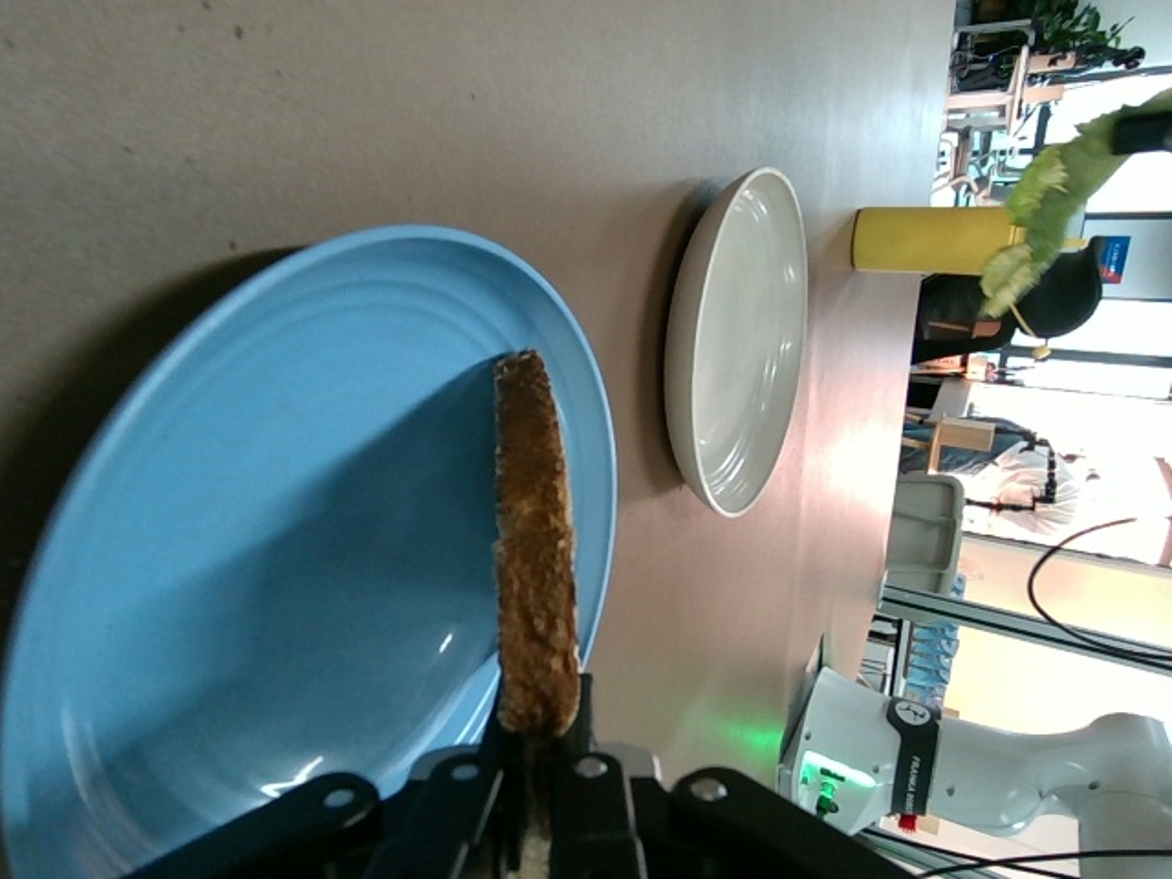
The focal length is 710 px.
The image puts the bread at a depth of fourteen centimetres.
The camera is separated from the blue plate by seventeen centimetres.
